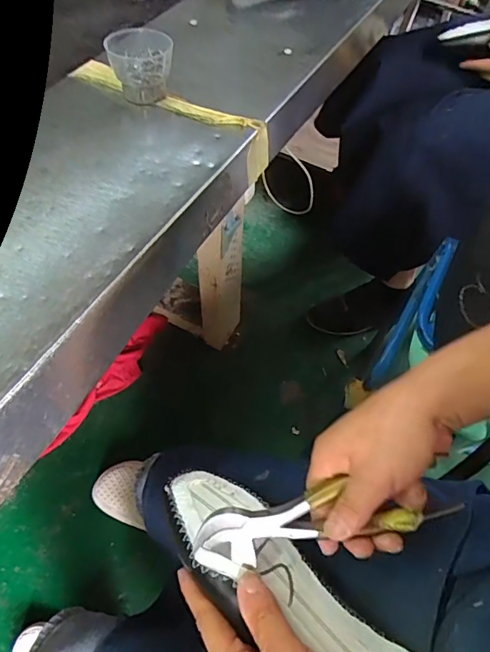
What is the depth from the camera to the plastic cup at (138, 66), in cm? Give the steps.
Edge pixels: (139, 27), (139, 105)
Real span parallel to the image plane ≈ 7.8 cm
Span in the image = 105 - 27 = 78 px
Focal length ≈ 470 px
Distance = focal length × real span / span in the image = 470 × 7.8 / 78 = 47.0 cm
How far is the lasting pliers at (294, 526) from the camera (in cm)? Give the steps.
Edge pixels: (214, 572), (462, 504)
Real span parallel to the image plane ≈ 18.5 cm
Span in the image = √((462 - 214)² + (572 - 504)²) = 257 px
Distance = focal length × real span / span in the image = 470 × 18.5 / 257 = 33.8 cm
